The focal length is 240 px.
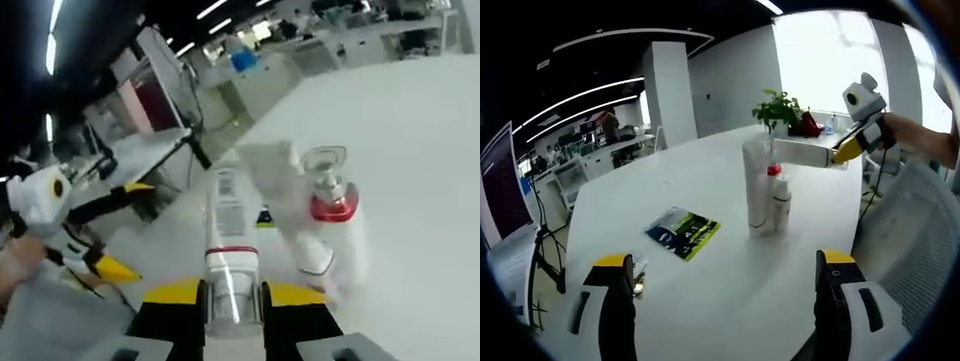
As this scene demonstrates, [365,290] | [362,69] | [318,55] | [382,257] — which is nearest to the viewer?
[365,290]

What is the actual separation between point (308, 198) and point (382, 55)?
7.518ft

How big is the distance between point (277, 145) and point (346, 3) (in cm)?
539.9

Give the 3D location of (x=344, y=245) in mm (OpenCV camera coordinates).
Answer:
(88, 55, 185)

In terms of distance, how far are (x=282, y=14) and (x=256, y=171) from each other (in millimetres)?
5711

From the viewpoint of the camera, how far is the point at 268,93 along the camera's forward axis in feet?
8.972

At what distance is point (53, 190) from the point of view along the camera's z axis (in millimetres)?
221

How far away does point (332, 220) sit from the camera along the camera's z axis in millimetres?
177

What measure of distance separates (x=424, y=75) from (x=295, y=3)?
512.5 cm

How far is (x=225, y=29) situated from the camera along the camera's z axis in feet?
15.206

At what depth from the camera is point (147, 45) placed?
3.986 metres

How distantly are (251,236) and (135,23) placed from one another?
1.792 feet

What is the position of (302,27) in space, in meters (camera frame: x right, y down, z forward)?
(1.415, -3.429, 4.489)

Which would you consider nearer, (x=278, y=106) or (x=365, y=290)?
(x=365, y=290)

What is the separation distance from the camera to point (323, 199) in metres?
0.184

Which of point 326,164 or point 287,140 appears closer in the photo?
point 326,164

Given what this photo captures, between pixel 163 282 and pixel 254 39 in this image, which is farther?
pixel 254 39

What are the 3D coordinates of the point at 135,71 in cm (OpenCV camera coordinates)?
(-31.4, -32.7, 62.4)

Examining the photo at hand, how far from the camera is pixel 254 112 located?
3114mm

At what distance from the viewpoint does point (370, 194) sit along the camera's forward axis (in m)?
0.337

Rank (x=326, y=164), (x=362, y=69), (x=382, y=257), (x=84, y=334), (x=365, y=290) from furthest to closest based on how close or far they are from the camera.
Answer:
(x=362, y=69)
(x=84, y=334)
(x=382, y=257)
(x=365, y=290)
(x=326, y=164)

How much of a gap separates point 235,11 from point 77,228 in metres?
5.652

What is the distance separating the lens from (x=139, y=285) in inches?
16.14
